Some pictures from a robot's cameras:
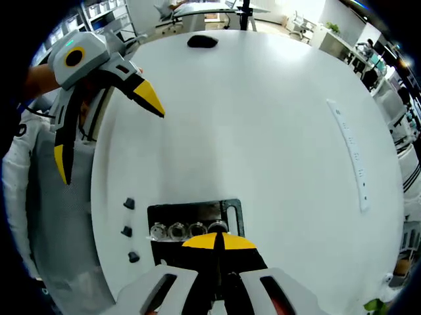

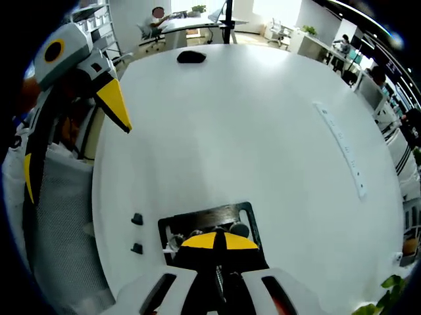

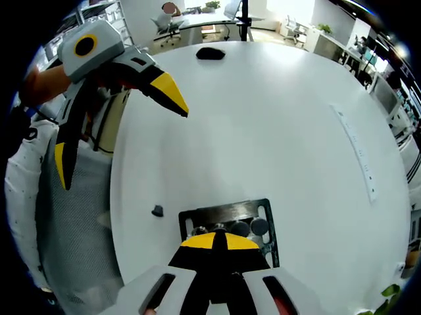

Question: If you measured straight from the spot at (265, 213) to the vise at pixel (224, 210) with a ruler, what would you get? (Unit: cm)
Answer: 7.6

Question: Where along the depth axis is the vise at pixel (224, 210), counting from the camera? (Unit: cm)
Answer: 16.0

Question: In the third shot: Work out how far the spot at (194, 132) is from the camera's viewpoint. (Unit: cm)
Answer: 25.2

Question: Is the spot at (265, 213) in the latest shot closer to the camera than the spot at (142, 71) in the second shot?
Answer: yes

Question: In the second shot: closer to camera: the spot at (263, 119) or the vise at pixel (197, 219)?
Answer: vise at pixel (197, 219)

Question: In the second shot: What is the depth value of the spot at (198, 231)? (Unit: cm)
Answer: 14.1

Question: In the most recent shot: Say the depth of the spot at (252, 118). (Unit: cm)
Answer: 25.7

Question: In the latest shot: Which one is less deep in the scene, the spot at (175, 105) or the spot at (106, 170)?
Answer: spot at (175, 105)

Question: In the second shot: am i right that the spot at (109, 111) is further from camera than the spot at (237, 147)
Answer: no

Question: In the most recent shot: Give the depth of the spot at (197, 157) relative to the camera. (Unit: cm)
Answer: 23.4

